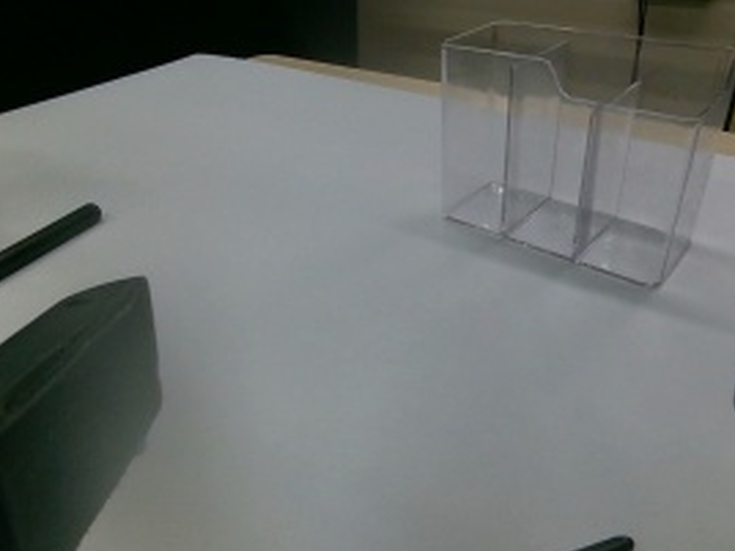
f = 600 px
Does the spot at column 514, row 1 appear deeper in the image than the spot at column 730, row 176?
Yes
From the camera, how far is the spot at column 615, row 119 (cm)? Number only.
25.0
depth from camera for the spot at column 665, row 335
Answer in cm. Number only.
25.1
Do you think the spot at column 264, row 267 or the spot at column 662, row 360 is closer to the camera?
spot at column 662, row 360
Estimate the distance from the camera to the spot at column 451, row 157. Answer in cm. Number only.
32.3
